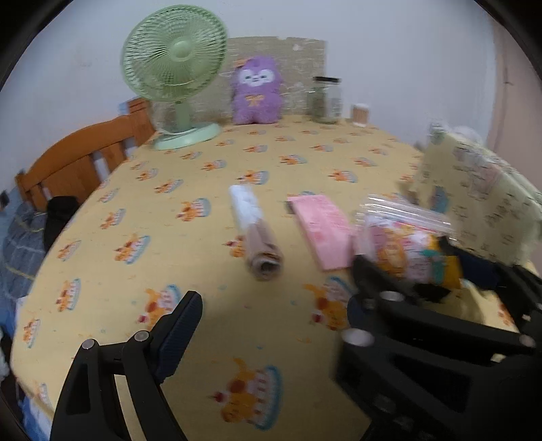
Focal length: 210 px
### I'd like the distance from the camera to the surface at column 294, row 388. Use mm. No need to be exact.
Around 89 mm.

### Distance of the surface at column 108, row 324 from the lens? Use mm. No need to be exact.
Around 109 mm.

### Work out how far the surface at column 420, row 134 is from the camera's viewpoint. Use mm. No need to be exact.
Around 650 mm.

### At what distance from the camera does the surface at column 132, row 139 appear? Use mm. No need to be exact.
Around 531 mm.

### Please tell me the depth of the surface at column 444, row 277 as seen from the camera. Use mm. No need to be exact.
Around 93 mm.

### Which is the more faraway one, the surface at column 142, row 236 or the surface at column 210, row 383?
The surface at column 142, row 236.

